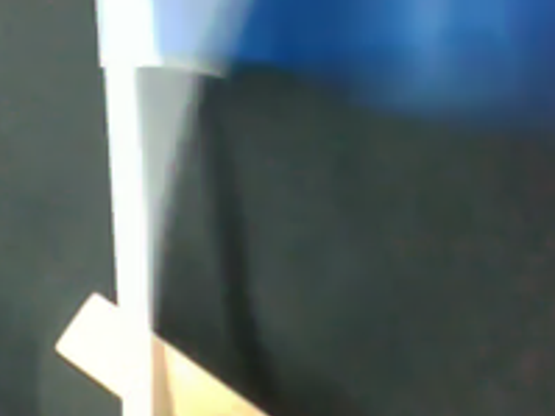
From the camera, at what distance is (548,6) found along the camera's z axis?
11.80 inches

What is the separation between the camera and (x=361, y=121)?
296 millimetres

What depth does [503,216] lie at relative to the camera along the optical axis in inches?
11.62

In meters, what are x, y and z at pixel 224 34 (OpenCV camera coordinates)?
(-0.012, -0.041, 0.296)

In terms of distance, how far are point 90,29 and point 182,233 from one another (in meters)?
0.053

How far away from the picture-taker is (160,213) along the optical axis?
0.956ft

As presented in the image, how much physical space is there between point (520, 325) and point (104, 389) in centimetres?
9.5

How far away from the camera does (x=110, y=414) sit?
0.936 ft

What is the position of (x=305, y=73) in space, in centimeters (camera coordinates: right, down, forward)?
(0.6, -3.1, 29.6)

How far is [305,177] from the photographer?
294 mm

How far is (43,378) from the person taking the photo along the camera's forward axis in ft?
0.937

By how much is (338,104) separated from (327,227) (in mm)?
29

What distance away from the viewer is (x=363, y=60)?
0.974 ft

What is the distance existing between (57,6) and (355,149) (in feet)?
0.257

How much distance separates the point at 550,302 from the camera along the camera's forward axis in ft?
0.963

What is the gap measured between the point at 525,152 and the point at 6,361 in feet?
0.422

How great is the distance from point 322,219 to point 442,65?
46mm

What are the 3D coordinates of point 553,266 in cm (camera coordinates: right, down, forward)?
(6.2, 1.3, 29.4)
